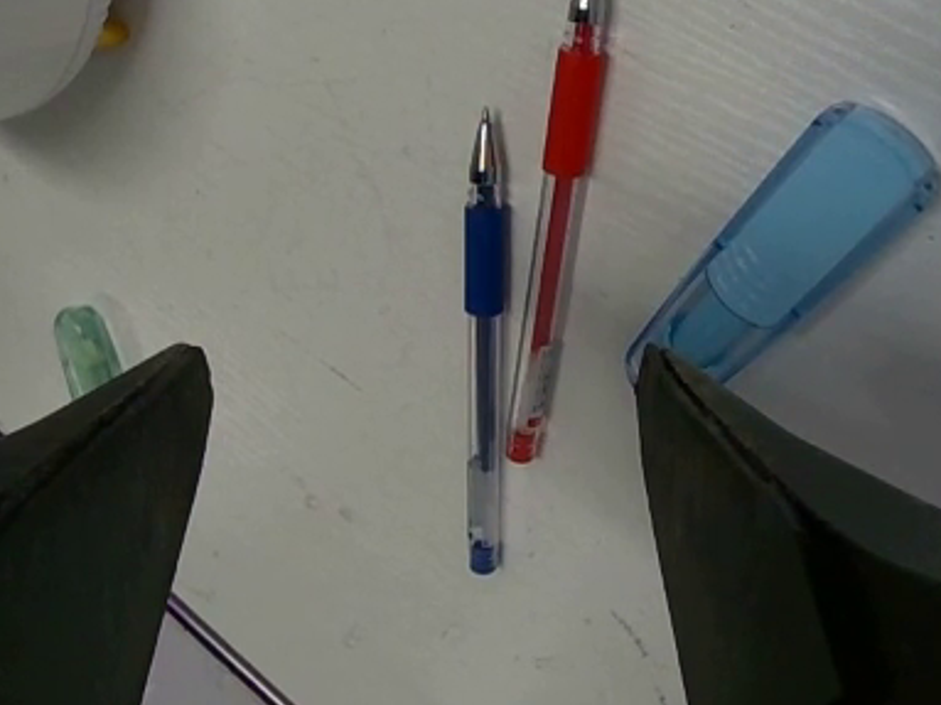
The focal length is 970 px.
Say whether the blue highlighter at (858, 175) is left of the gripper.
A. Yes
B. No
B
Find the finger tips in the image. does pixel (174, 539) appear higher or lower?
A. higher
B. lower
B
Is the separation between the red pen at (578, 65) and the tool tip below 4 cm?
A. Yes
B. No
B
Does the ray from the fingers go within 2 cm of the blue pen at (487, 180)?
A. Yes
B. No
B
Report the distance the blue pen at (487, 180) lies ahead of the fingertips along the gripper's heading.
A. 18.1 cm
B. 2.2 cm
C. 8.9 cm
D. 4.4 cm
C
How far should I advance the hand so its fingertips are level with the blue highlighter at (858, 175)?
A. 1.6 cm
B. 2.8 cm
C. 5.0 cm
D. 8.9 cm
C
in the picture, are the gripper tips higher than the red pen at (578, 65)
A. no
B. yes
A
